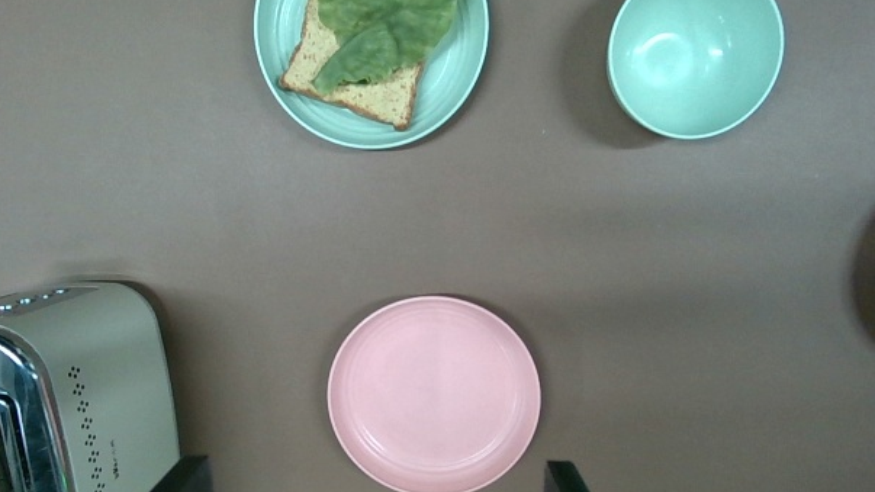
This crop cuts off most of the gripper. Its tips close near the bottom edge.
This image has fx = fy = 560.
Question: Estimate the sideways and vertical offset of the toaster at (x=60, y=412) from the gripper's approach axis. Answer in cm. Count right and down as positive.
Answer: -23.7, 5.1

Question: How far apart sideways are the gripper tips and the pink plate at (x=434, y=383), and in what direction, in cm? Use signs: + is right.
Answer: 2.8

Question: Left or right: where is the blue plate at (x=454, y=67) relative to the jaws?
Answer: right

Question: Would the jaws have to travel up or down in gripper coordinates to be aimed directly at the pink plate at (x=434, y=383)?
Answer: down

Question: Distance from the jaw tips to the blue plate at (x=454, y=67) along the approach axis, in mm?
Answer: 344

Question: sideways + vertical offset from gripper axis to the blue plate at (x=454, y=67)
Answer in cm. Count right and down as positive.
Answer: 4.4, -21.6

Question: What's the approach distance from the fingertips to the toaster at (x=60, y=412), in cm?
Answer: 21.9

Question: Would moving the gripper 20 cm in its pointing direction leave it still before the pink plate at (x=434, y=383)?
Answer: yes

